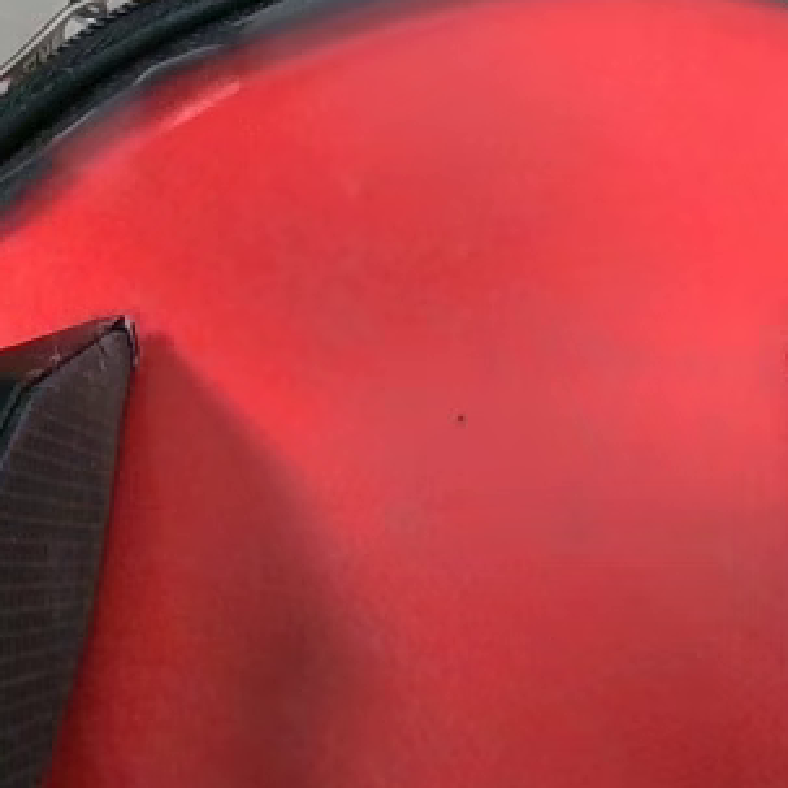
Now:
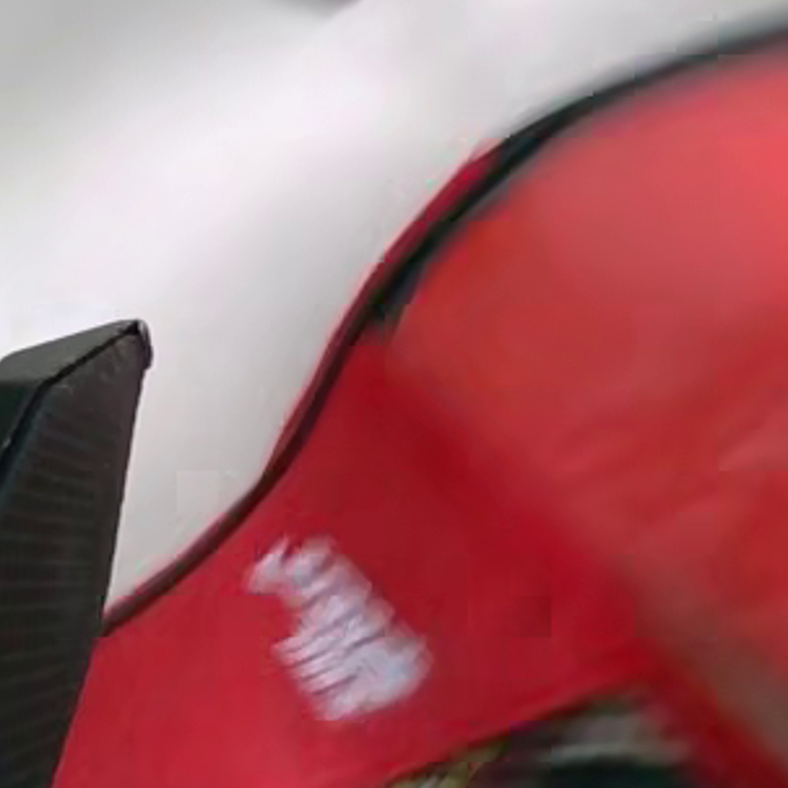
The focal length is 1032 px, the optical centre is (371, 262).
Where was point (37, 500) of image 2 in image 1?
on the gripper
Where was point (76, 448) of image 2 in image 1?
on the gripper
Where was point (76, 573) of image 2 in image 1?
on the gripper
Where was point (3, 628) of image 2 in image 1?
on the gripper
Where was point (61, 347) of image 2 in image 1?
on the gripper
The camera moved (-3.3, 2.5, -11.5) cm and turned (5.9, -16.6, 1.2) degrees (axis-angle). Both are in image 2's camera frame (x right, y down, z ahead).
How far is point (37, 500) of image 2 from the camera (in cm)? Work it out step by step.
Same point in image 1: it moves with the camera, so can't triangulate
Estimated depth ≈ 7.3 cm
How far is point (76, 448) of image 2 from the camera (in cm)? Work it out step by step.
Same point in image 1: it moves with the camera, so can't triangulate
Estimated depth ≈ 8.3 cm
